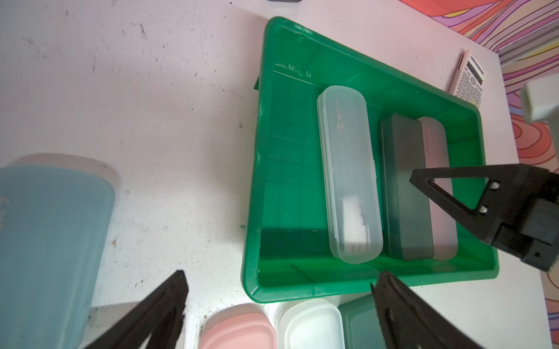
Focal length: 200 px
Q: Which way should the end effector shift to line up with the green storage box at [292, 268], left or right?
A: Right
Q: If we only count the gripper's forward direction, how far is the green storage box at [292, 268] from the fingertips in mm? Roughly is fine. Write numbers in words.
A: Seventy-six millimetres
